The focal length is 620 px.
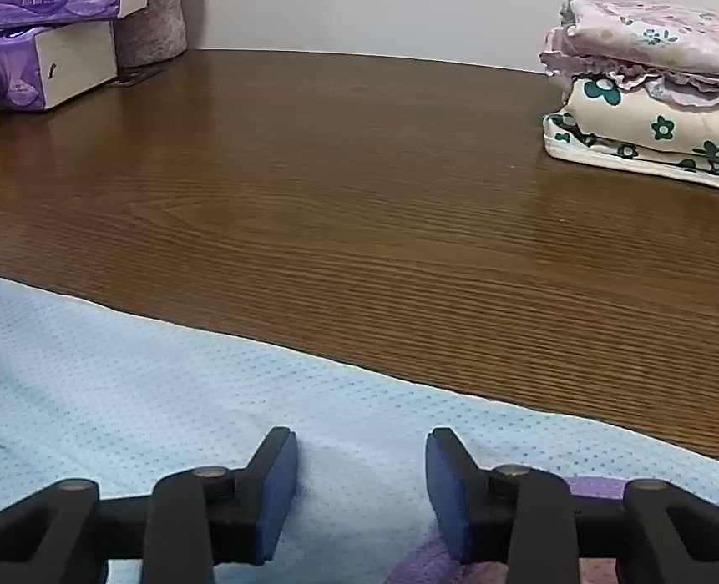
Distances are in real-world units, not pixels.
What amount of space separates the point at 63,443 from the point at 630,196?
302 mm

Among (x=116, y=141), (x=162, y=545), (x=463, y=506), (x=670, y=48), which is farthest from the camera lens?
(x=116, y=141)

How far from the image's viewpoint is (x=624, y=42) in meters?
0.31

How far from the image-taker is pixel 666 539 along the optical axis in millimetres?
68

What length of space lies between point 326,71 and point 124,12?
0.18 metres

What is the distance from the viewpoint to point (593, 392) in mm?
197

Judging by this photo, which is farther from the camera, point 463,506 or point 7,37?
point 7,37

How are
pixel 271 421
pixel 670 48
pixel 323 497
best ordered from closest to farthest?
pixel 323 497
pixel 271 421
pixel 670 48

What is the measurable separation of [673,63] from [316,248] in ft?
0.76

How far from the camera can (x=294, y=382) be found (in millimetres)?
189

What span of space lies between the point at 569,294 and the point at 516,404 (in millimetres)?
71

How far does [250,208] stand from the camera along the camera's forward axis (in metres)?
0.31

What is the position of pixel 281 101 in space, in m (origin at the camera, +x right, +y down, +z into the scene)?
(-0.060, -0.145, 0.457)

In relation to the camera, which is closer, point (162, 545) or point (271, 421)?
point (162, 545)

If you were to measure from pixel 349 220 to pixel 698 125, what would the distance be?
21.8 cm

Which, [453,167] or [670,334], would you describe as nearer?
[670,334]

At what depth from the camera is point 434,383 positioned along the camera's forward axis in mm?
203

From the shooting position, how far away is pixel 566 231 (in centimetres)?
28.9

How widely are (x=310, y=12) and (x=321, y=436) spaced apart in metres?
0.54

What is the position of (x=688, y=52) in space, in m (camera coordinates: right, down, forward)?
(0.188, -0.137, 0.303)

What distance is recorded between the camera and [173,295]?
0.24 metres

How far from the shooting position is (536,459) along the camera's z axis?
16.2 centimetres

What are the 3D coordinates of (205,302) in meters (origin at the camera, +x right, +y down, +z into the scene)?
(-0.061, 0.004, 0.242)
